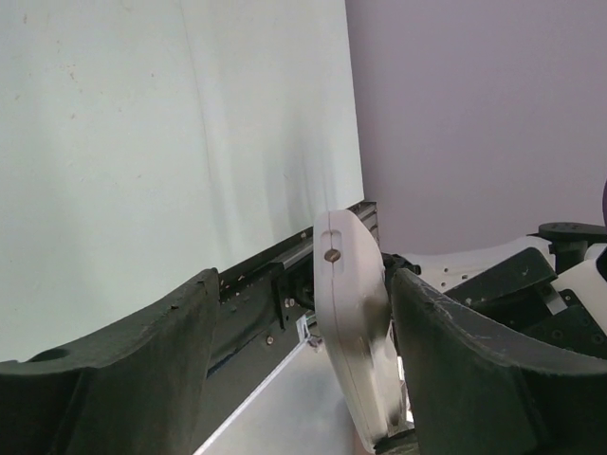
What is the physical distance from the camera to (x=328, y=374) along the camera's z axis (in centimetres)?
65.1

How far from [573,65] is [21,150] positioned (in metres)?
0.722

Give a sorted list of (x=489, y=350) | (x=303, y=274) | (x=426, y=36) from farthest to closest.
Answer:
1. (x=426, y=36)
2. (x=303, y=274)
3. (x=489, y=350)

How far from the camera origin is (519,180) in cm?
69.6

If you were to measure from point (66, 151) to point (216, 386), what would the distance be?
10.22 inches

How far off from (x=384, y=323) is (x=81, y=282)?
0.236 meters

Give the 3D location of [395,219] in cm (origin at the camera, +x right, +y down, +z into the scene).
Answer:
(18.4, -1.6, 81.8)

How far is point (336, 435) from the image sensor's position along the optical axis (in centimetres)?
67.7

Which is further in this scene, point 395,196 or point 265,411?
point 395,196

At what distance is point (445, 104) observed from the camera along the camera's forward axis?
714 millimetres

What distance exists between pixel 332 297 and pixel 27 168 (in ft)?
0.750

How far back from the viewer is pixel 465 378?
3.08 inches

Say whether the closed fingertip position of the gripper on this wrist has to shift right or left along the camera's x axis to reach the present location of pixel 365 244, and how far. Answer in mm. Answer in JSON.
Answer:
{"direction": "right", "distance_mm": 23}

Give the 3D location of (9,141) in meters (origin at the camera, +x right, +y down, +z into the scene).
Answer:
(-0.180, -0.053, 0.251)

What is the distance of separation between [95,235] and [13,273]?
0.197 ft

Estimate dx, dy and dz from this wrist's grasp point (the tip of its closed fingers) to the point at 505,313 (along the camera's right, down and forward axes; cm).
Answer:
(11.4, 3.0, 8.0)

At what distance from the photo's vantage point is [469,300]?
0.740ft

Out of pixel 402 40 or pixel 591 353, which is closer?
pixel 591 353

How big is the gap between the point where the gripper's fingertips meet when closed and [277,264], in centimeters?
36.4

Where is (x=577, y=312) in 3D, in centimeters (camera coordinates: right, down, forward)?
(15.0, 4.6, 21.9)

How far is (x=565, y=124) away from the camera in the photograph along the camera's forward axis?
0.642 metres

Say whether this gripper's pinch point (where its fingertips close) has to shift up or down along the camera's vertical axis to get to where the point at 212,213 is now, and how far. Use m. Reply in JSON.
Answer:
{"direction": "up", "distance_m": 0.033}

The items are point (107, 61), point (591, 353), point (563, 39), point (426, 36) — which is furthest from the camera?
point (426, 36)

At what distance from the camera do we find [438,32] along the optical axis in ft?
2.252

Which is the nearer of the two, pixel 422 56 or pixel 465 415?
pixel 465 415

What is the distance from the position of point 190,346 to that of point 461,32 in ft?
2.379

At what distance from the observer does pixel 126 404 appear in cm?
7.5
